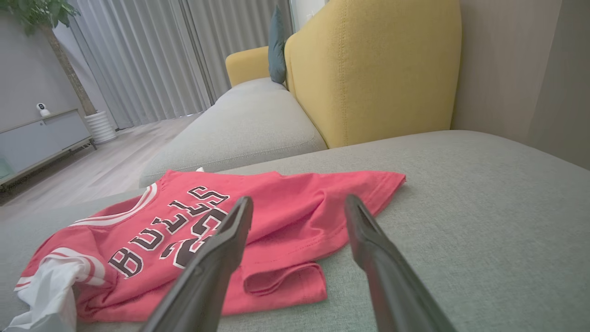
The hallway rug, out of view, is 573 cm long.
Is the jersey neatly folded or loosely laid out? Loosely laid out, rumpled
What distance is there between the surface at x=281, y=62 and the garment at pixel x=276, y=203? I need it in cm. 164.7 centimetres
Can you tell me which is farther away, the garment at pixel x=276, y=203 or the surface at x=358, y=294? the garment at pixel x=276, y=203
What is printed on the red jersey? It has the word BULLS and a number in black with white outlines.
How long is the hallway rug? 573 cm
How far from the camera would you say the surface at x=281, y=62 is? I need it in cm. 164.4 centimetres
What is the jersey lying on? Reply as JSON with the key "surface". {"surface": "grey sofa seat"}
